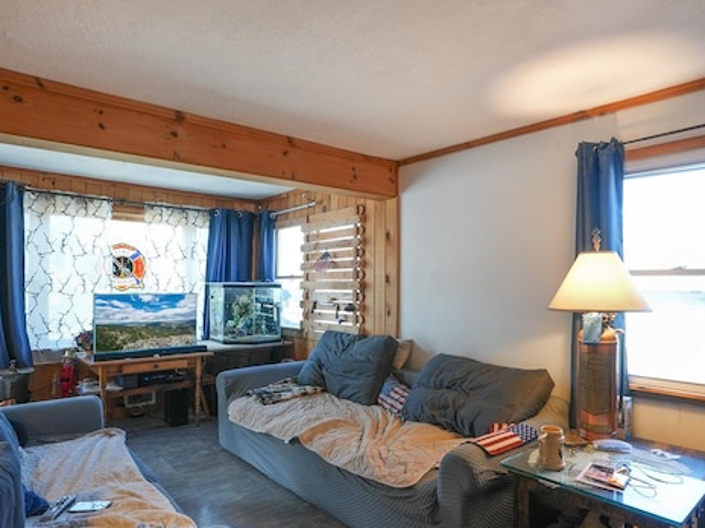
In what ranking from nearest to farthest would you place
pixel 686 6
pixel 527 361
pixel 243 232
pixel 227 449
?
pixel 686 6
pixel 527 361
pixel 227 449
pixel 243 232

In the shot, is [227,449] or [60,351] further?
[60,351]

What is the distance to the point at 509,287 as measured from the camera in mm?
2962

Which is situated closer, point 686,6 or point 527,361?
point 686,6

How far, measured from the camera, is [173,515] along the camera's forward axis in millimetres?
1742

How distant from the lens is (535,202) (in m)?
2.86

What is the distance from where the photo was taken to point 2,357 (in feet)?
12.9

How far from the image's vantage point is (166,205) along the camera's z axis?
4957 mm

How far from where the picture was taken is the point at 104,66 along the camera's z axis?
2.18 metres

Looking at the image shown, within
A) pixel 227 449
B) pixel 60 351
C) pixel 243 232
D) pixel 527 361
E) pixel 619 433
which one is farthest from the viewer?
pixel 243 232

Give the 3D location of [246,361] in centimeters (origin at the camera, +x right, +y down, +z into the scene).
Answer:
(-113, 106, 497)

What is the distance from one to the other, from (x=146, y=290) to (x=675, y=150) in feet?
15.1

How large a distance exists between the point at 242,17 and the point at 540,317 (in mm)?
2227

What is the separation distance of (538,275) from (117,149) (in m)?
2.51

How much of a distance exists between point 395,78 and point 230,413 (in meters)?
2.55

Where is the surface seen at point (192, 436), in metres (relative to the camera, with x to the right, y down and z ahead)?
(-1.38, 1.50, 3.97)

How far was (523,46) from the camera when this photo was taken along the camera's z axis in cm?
196

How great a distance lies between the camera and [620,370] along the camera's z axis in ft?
7.36

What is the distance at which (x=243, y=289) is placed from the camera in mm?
4959

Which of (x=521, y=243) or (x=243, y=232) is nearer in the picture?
(x=521, y=243)

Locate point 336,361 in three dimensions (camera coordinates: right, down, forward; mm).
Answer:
(-122, 768, 3587)

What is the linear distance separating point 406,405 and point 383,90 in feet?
6.16

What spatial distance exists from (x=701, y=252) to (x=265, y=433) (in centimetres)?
267
